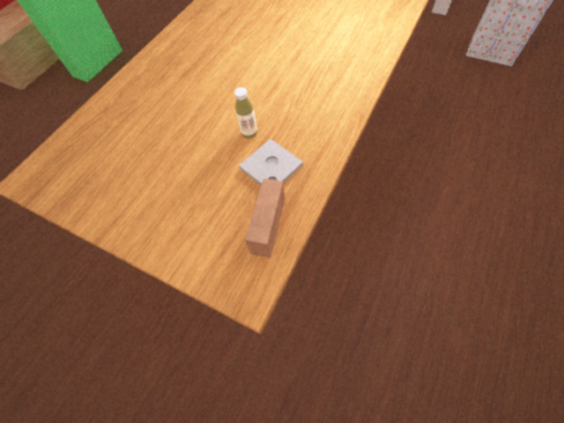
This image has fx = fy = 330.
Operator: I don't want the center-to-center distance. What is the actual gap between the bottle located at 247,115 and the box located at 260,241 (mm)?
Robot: Approximately 204 mm.
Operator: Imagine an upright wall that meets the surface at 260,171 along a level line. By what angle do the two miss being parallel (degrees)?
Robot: Approximately 90°.
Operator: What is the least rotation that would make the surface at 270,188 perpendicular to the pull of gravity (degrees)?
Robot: Approximately 0°.
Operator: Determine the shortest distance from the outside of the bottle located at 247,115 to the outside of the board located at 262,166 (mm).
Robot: Approximately 52 mm.
